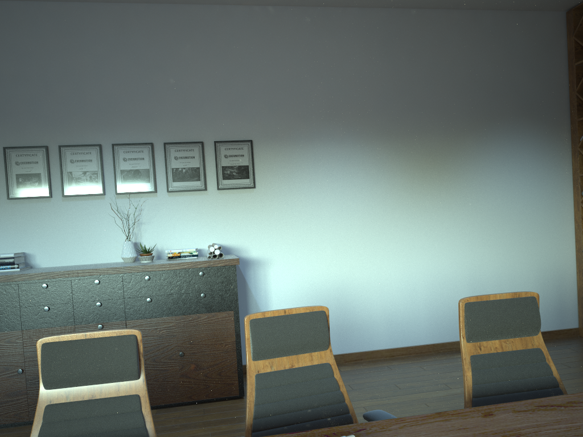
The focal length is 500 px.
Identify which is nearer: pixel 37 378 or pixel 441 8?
pixel 37 378

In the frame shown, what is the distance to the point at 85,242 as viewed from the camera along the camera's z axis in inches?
190

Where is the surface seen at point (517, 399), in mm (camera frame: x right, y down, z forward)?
(991, 694, 2214)

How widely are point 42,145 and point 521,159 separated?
16.4ft

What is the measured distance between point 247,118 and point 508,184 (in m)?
2.99

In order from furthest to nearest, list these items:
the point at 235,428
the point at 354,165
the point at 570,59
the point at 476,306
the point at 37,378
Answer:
the point at 570,59, the point at 354,165, the point at 37,378, the point at 235,428, the point at 476,306

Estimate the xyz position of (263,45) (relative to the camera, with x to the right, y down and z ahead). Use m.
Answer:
(-0.28, -1.99, 5.10)

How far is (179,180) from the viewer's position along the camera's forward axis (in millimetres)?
4951

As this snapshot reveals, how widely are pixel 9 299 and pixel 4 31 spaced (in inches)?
98.9

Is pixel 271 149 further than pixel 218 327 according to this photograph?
Yes

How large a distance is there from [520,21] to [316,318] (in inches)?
196

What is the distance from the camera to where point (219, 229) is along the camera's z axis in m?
5.06

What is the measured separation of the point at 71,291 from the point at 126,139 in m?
1.60

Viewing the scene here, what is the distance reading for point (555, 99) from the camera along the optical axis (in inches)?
225

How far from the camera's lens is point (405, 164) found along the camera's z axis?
17.7 ft

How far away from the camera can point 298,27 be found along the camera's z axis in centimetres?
516

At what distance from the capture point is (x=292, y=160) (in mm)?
5179

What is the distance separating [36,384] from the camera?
13.4 ft

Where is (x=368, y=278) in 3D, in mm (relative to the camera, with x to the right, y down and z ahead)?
(820, 391, 5362)

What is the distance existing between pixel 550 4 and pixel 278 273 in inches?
164

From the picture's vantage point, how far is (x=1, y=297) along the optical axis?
402 cm

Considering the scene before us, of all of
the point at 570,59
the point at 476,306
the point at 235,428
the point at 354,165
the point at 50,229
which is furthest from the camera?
the point at 570,59
